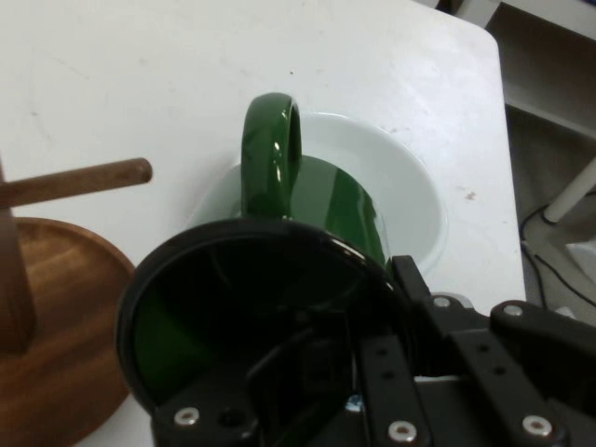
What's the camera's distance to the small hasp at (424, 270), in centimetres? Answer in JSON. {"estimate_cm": null}
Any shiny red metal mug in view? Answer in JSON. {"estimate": false}
Which is further off, pixel (520, 323) or pixel (30, 111)? Answer in JSON. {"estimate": "pixel (30, 111)"}
Locate a bowl and estimate the distance from the camera (centimetres). Answer in JSON. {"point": [410, 192], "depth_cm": 40.0}
